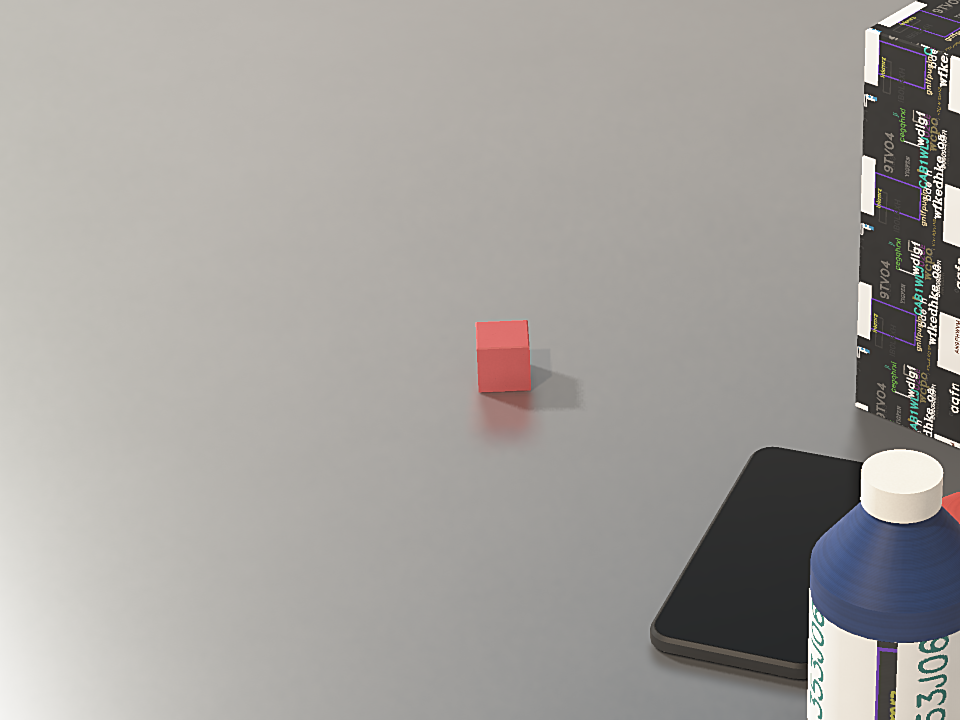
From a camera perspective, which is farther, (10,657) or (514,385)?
(514,385)

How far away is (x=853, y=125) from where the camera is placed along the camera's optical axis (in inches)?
67.76

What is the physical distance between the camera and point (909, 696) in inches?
47.43

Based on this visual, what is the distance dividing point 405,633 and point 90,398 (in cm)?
24.6

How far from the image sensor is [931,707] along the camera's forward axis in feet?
3.97

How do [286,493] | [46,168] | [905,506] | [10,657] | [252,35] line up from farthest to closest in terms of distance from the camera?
[252,35] → [46,168] → [286,493] → [10,657] → [905,506]

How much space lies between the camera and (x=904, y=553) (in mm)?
1187

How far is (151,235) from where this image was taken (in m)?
1.65

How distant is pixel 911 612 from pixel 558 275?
448 mm

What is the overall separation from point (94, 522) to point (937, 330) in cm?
38.2

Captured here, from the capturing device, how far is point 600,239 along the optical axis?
1.62m

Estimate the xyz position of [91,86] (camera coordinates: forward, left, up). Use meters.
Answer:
(1.795, 0.216, 0.152)

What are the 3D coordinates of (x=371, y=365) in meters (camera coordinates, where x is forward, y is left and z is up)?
(1.528, 0.051, -0.003)

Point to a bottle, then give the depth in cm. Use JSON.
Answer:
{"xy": [887, 600], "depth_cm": 118.7}

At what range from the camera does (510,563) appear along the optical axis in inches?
54.50

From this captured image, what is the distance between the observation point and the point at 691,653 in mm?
1318

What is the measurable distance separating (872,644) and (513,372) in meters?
0.34

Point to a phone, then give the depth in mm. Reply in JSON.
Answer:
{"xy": [759, 565], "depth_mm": 1362}

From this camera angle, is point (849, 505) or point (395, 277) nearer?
point (849, 505)
